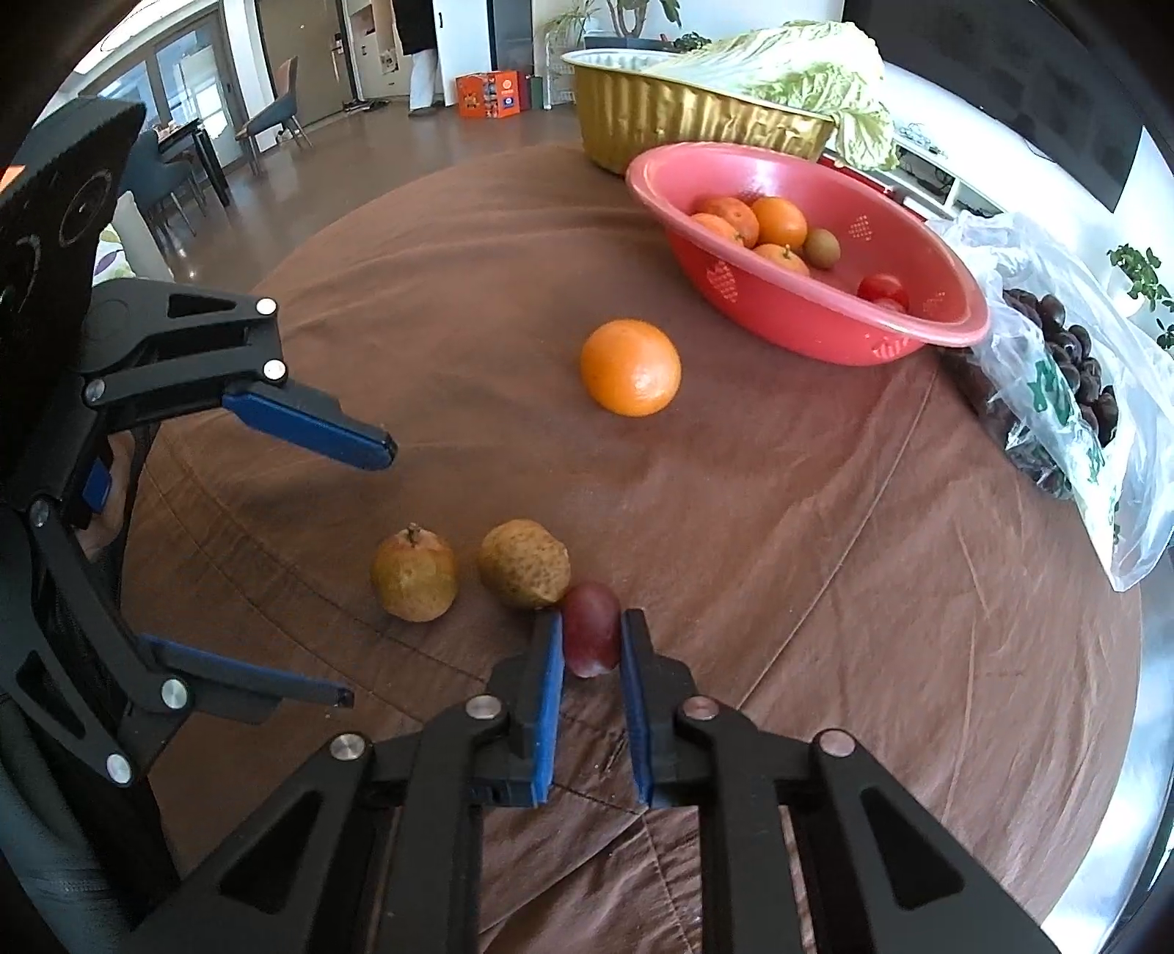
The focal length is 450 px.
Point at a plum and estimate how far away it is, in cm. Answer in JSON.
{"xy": [591, 629], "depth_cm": 11.2}
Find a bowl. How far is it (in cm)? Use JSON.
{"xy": [946, 335], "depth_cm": 11.8}
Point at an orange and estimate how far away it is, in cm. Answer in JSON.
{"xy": [630, 366], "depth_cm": 14.3}
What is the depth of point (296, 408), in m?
0.109
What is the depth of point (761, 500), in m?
0.149
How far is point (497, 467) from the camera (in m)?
0.154
